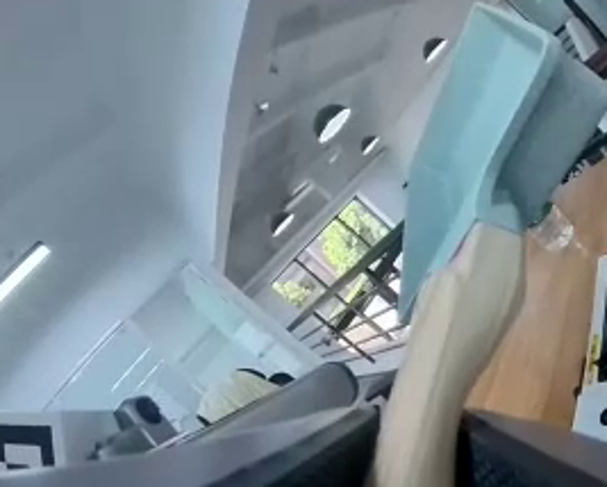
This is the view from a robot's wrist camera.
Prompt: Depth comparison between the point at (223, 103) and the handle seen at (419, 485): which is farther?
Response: the point at (223, 103)

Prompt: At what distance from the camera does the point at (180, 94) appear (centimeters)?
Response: 220.9cm

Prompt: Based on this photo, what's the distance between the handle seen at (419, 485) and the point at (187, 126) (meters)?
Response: 2.632m

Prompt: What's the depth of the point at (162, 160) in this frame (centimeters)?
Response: 315.7cm

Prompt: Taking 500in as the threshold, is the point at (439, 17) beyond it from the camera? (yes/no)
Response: no

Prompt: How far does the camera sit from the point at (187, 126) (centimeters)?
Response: 241.6cm

